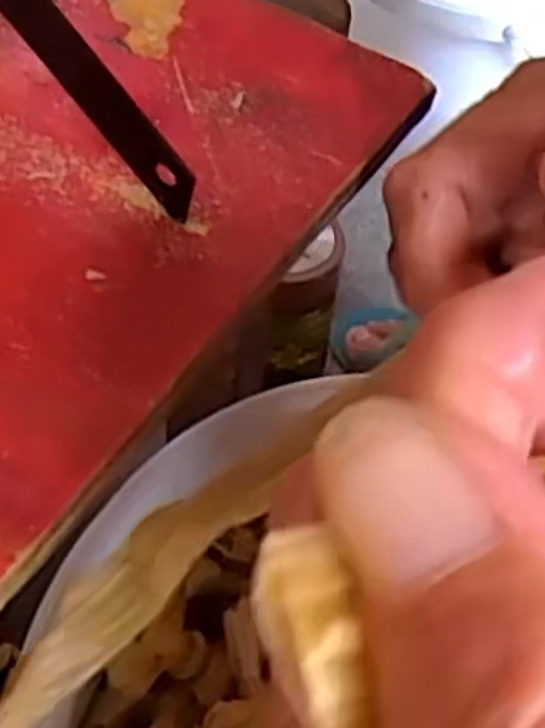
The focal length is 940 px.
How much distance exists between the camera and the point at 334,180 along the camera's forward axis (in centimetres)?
21.4

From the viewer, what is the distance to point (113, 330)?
0.188m

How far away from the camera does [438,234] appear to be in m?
0.200

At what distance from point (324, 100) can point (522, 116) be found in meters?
0.051

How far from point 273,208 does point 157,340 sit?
0.042m

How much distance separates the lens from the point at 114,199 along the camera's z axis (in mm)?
206

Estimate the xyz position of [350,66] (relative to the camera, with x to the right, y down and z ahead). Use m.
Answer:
(0.020, -0.077, 0.235)

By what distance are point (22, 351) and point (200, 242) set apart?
44mm

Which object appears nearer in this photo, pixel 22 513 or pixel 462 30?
pixel 22 513

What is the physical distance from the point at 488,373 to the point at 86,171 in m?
0.131

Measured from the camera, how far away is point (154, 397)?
0.594ft

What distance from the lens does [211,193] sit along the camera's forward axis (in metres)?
0.208

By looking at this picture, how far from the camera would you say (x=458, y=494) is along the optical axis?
85 mm

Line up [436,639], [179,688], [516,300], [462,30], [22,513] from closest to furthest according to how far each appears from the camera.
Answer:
[436,639] < [516,300] < [22,513] < [179,688] < [462,30]

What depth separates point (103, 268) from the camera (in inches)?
7.68

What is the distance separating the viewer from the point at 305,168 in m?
0.215

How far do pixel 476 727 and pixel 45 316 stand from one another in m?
0.134

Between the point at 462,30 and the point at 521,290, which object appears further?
the point at 462,30

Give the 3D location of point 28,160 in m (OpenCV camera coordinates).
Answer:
(-0.055, -0.046, 0.210)

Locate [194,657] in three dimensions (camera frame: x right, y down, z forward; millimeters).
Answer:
(-33, 123, 433)

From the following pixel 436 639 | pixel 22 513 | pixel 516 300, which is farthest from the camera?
pixel 22 513

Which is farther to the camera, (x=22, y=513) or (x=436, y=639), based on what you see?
(x=22, y=513)

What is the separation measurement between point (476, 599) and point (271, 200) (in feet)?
0.466
